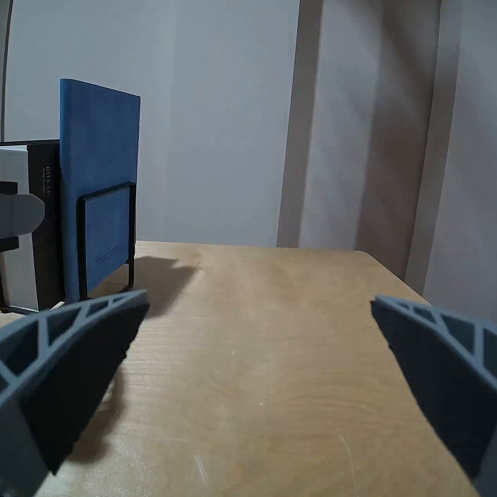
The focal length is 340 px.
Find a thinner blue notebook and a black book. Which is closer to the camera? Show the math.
Thinner blue notebook: at (98, 116), depth: about 32.6 cm
Black book: at (29, 271), depth: about 27.5 cm
Depths: 27.5 < 32.6
Answer: black book
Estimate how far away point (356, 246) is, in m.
1.79
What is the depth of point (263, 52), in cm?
137.0
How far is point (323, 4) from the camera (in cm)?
154.8
